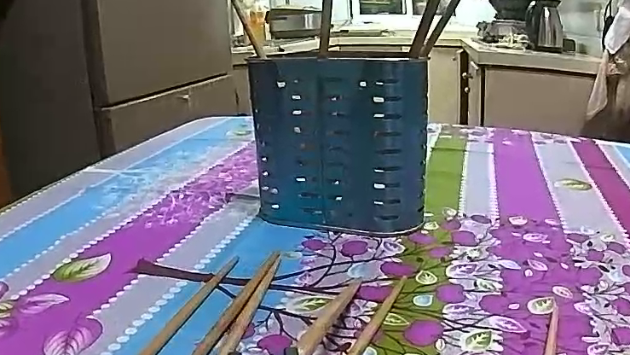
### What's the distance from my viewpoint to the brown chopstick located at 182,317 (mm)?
326

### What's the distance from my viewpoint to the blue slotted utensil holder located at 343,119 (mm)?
395

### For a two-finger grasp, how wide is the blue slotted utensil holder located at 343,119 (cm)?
14.2

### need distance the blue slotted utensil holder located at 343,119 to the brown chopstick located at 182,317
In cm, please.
19.4

